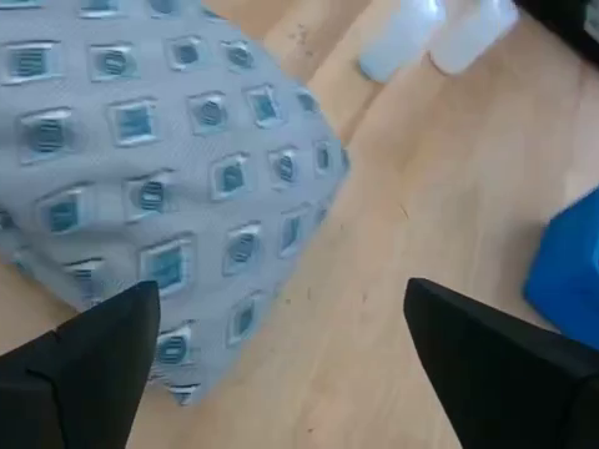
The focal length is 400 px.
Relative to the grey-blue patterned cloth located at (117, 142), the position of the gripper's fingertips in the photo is lower.
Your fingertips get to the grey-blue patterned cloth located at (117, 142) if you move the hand 61 mm left, 31 mm up and 63 mm forward.
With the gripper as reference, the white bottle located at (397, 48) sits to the right.
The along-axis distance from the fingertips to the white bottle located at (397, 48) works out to 231 mm.
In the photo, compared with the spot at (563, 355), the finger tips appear higher.
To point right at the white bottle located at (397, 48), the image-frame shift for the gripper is up.
